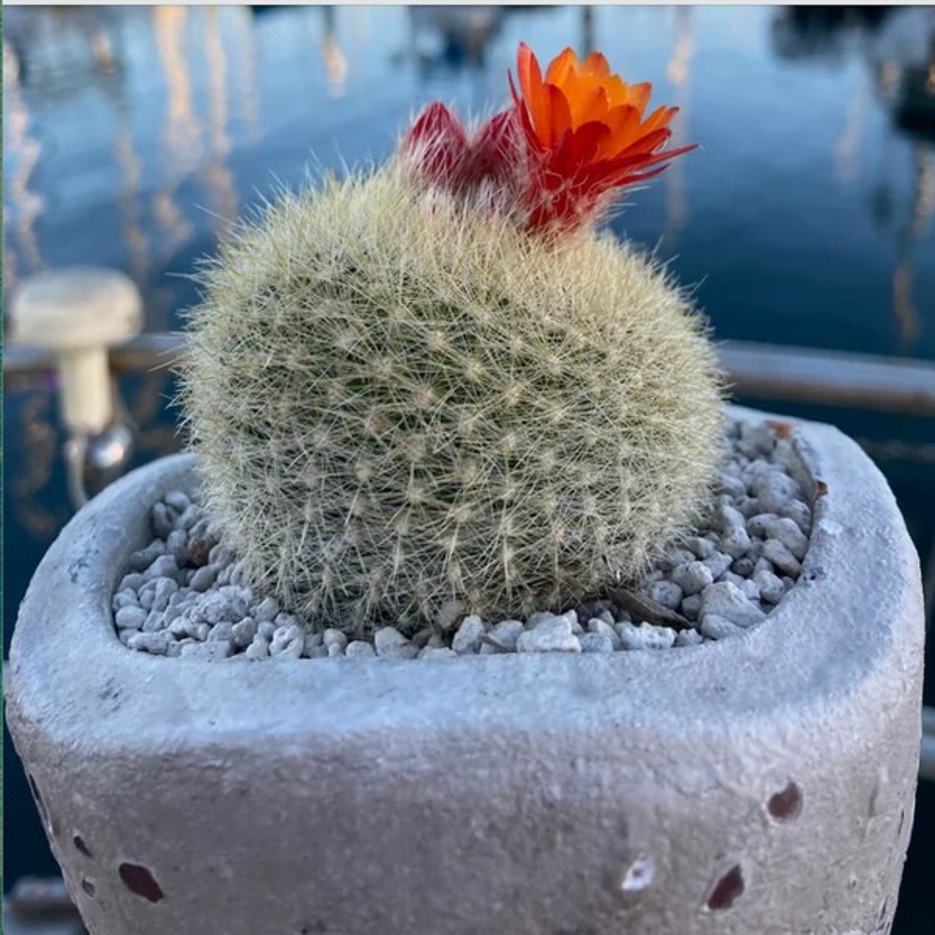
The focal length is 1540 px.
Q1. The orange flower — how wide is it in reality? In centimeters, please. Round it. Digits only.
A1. 2

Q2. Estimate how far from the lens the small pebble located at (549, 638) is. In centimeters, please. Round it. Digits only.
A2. 20

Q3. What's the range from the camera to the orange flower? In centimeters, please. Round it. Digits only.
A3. 20

